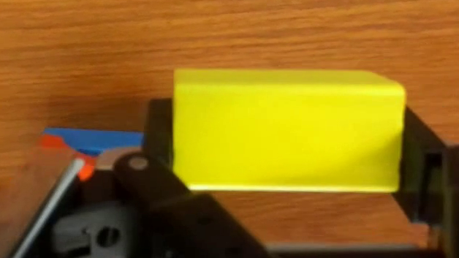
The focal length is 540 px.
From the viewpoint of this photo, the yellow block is 6 inches away.
